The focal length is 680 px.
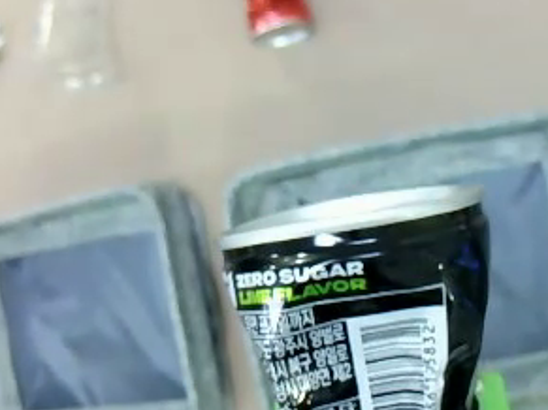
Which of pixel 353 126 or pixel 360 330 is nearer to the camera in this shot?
pixel 360 330

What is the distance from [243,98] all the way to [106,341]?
264mm

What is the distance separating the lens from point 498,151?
0.530 metres

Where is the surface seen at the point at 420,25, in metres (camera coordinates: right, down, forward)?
(0.121, -0.154, 0.562)

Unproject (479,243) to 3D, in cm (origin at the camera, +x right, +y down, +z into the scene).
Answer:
(3.3, 0.6, 10.8)

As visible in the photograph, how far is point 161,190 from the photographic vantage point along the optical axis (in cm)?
56.7

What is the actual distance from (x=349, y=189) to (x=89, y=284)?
270mm

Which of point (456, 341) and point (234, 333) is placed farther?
point (234, 333)

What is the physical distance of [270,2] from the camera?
0.555m

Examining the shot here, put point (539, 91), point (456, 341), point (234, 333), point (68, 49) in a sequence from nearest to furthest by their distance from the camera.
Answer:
1. point (456, 341)
2. point (539, 91)
3. point (234, 333)
4. point (68, 49)

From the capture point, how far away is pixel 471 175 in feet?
1.772

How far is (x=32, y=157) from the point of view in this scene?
0.680 metres

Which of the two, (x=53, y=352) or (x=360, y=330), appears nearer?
(x=360, y=330)

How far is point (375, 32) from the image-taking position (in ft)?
1.881

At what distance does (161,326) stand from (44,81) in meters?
0.278

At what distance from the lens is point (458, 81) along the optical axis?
0.551 metres

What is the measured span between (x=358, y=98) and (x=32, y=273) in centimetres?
36.6

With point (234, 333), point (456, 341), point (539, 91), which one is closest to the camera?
point (456, 341)

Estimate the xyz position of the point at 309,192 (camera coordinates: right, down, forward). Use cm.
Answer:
(2.9, -1.0, 57.3)

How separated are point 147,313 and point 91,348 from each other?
0.251 ft

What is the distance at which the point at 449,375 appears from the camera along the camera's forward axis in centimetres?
10.7

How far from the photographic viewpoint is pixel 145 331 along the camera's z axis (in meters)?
0.628

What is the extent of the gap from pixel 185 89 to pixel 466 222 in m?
0.545
